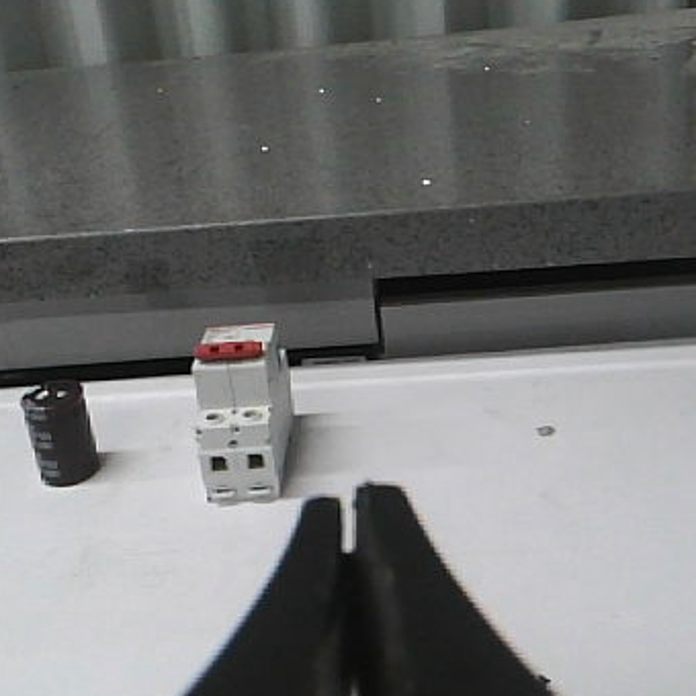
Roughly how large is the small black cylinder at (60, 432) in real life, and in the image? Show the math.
True size ≈ 5.2 cm
Edge pixels: (48, 383), (74, 484)
Size in the image = √((74 − 48)² + (484 − 383)²) = 104 px
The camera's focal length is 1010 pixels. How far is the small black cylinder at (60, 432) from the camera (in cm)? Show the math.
Depth = focal length × true size ÷ size in the image = 1010 × 5.2 ÷ 104 = 50.5 cm
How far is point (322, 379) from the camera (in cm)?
58.4
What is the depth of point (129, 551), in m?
0.452
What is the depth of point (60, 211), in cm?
60.0
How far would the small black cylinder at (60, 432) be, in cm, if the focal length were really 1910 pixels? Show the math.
Depth = focal length × true size ÷ size in the image = 1910 × 5.2 ÷ 104 = 95.5 cm
